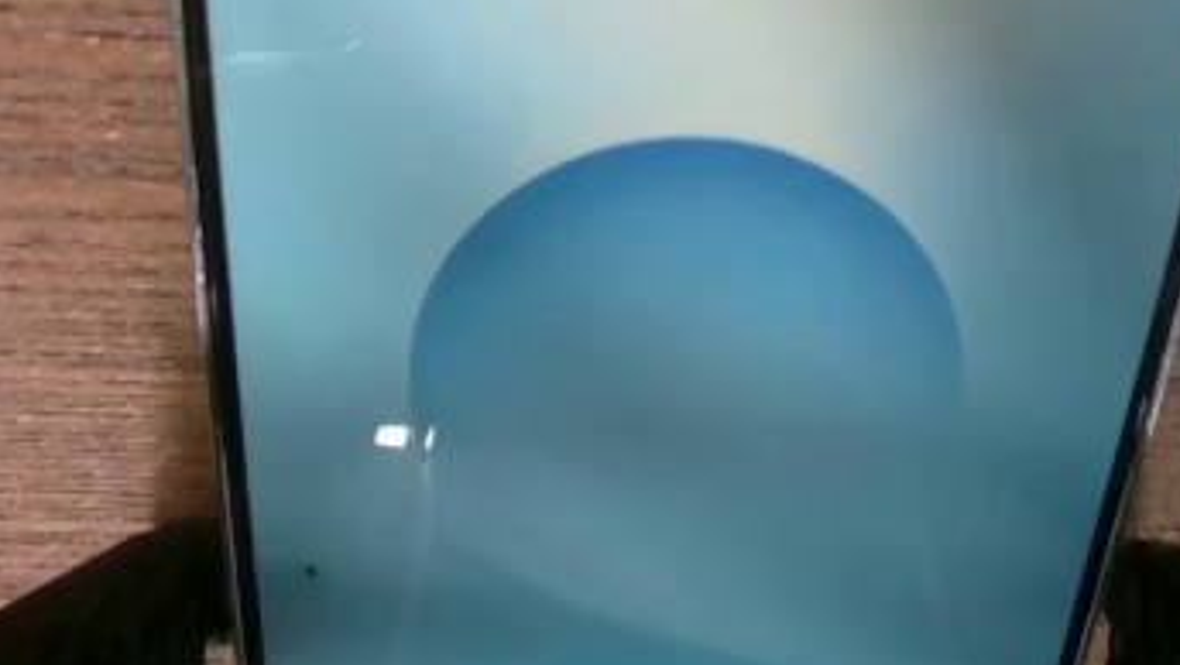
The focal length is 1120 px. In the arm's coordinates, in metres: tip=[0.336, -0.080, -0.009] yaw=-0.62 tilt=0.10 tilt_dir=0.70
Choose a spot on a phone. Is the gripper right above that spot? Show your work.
Phone: pixel (725, 18)
Going straight down, the gripper lands at: (666, 598)
Error right in the picture ~ 0.003 m
Error up in the picture ~ 0.050 m
Picture right, in the arm's axes = (cos(yaw), sin(yaw)) = (cos(-0.62), sin(-0.62)) = (0.814, -0.581)
Picture up, in the arm's axes = (-sin(yaw), cos(yaw)) = (0.581, 0.814)
Move = error right * picture right + error up * picture up = 0.003 * (0.814, -0.581) + 0.050 * (0.581, 0.814) = (0.031, 0.039) m
Target = tip + move = (0.336, -0.080) + (0.031, 0.039) = (0.367, -0.041) m
Distance to move = sqrt(0.031**2 + 0.039**2) = 0.050 m
Lined up (within 0.02 m)? 0.050 >= 0.02, so no
